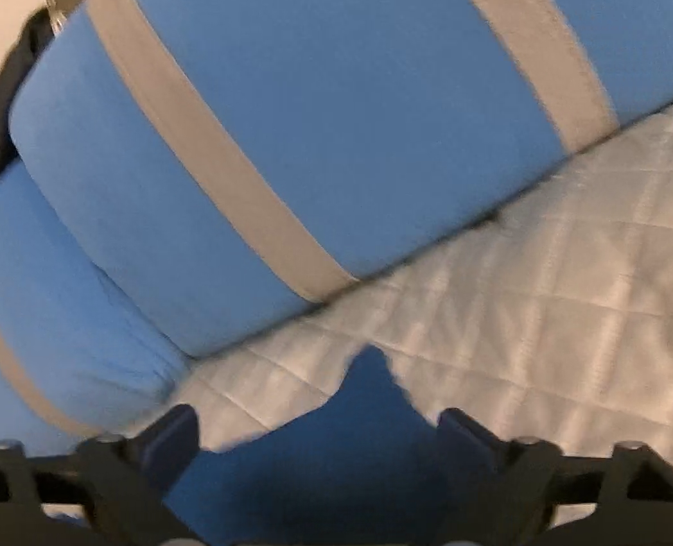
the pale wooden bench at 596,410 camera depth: Pale wooden bench not visible.
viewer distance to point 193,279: 35.7 centimetres.
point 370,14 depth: 24.0 centimetres.
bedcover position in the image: 613,315
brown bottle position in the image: No brown bottle in this image.
